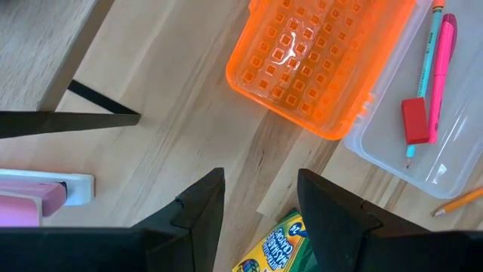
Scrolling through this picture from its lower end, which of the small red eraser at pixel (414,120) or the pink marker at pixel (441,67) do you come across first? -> the small red eraser
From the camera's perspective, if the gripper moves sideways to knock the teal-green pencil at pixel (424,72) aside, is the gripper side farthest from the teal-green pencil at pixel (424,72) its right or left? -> left
